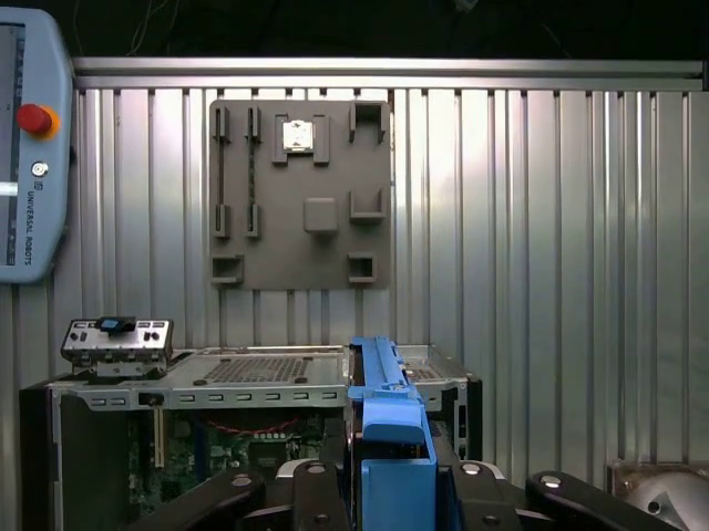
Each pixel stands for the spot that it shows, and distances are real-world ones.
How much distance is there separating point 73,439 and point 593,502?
1.318 feet

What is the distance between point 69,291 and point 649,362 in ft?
2.274

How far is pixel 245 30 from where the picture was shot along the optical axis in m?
1.309

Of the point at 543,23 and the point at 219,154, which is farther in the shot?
the point at 543,23

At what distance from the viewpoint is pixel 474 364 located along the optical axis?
517 mm

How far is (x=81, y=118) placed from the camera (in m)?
0.500

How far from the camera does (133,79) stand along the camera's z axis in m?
0.500

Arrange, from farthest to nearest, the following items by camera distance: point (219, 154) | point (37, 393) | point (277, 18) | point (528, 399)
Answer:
point (277, 18), point (528, 399), point (219, 154), point (37, 393)

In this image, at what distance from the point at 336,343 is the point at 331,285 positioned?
0.221ft

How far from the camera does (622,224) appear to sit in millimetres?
523

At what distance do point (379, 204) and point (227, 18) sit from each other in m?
1.147

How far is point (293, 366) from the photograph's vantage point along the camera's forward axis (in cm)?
40.4

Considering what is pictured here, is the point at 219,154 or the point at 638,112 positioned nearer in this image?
the point at 219,154

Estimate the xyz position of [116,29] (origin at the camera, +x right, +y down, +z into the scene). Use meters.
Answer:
(-0.718, -0.732, 1.308)

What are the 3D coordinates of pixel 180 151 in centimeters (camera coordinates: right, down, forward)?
(-20.2, -13.9, 50.3)

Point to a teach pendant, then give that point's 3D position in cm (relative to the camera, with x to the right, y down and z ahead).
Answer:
(28,144), at (-34.9, -13.6, 46.3)

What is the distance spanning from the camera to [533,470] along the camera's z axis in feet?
1.710

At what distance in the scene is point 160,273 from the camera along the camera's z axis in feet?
1.656
